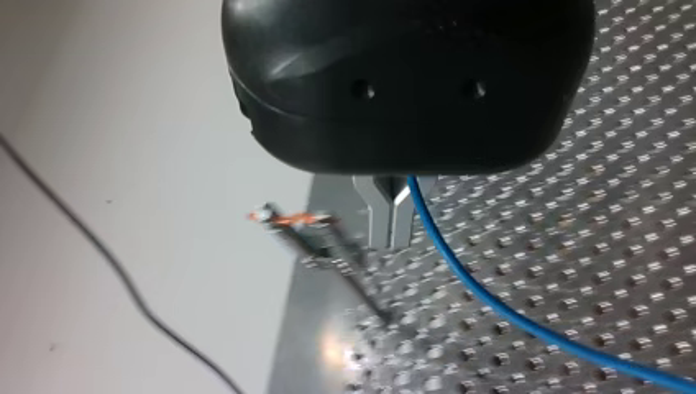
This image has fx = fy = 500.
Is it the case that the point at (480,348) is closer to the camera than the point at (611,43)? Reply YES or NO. YES
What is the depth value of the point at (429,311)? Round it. The point at (429,311) lies at roughly 34 centimetres from the camera.
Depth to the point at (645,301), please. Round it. The point at (645,301) sits 31 centimetres from the camera.
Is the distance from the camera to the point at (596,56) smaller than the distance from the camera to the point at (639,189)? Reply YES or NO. NO
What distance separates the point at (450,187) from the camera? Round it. The estimated depth of the point at (450,187) from the camera is 37 centimetres.
